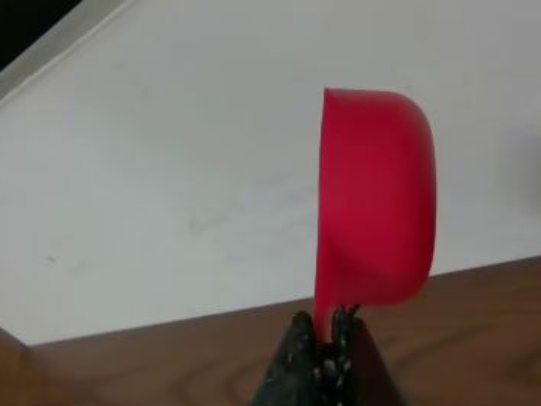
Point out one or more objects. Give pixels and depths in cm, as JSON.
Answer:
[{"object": "red scoop", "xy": [374, 204], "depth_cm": 9.7}]

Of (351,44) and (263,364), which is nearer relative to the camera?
(351,44)

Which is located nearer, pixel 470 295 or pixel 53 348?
pixel 470 295

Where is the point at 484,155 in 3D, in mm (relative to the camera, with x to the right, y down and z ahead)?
(165, -36, 367)

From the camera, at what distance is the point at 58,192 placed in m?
0.587

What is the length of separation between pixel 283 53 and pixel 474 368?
288mm

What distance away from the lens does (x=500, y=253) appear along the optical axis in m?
0.431

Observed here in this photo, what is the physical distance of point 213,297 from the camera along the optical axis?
2.116ft

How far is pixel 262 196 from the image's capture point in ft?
1.574

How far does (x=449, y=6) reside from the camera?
0.299m

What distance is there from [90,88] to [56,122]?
2.78 inches

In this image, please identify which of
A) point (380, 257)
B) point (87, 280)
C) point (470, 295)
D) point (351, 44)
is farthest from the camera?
point (87, 280)

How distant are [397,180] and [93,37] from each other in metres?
0.380

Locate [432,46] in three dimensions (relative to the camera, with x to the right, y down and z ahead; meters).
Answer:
(0.109, -0.106, 0.321)

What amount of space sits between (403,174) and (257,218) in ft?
1.346

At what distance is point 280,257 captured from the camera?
1.768 ft

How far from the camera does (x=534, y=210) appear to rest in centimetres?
38.7

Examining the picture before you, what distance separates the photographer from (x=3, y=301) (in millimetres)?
875
